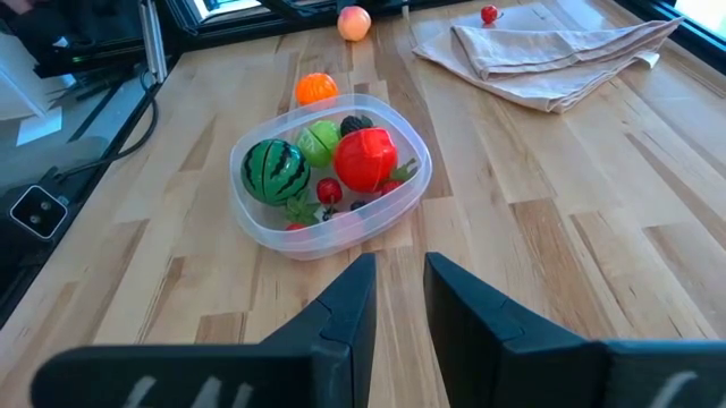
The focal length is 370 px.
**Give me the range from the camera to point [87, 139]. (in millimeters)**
484

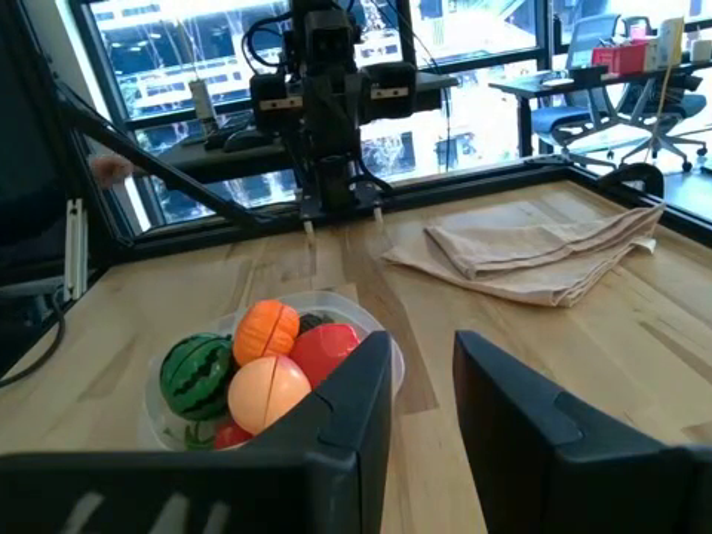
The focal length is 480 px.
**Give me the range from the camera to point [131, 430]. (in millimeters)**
366

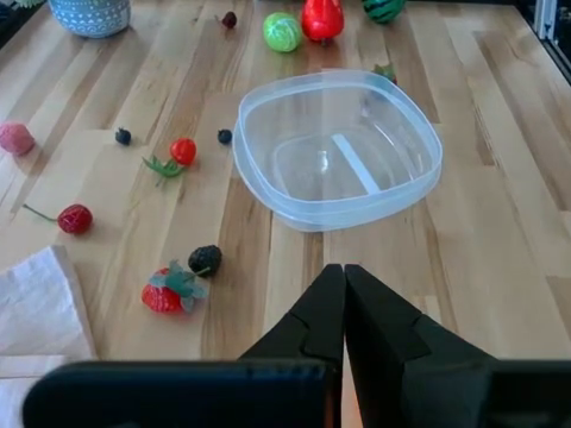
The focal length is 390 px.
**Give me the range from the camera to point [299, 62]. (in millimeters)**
498

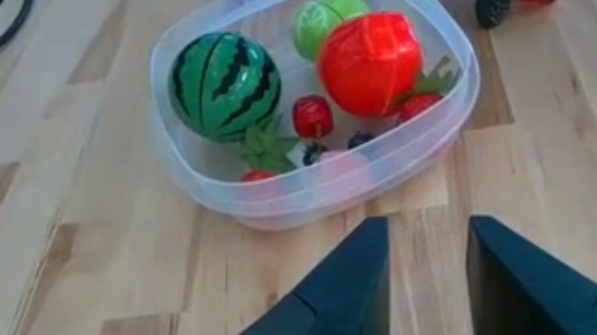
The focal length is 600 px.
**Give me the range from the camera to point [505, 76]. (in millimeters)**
343

